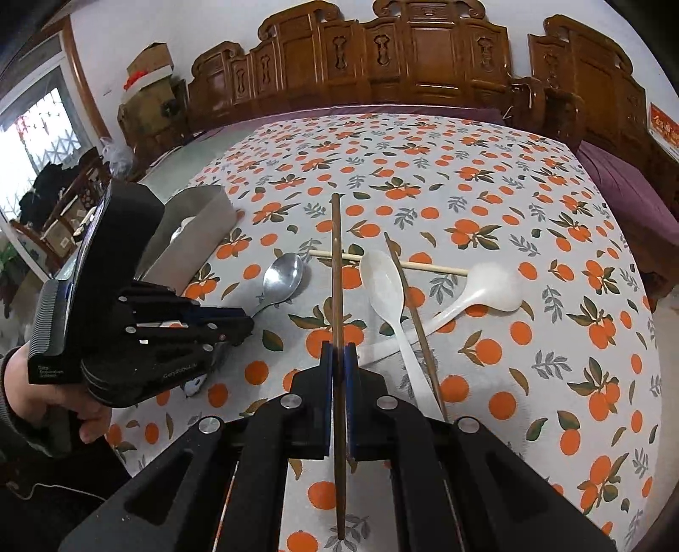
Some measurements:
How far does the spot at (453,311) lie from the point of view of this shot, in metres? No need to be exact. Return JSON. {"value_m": 0.19}
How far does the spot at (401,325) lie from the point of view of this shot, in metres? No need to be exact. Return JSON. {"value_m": 0.19}
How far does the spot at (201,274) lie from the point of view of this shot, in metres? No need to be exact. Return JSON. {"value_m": 0.28}
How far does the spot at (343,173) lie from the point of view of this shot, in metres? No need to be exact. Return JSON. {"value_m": 0.37}
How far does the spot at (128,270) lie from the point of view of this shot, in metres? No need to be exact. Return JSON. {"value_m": 0.09}
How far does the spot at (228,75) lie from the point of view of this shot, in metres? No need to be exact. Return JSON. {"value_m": 1.20}
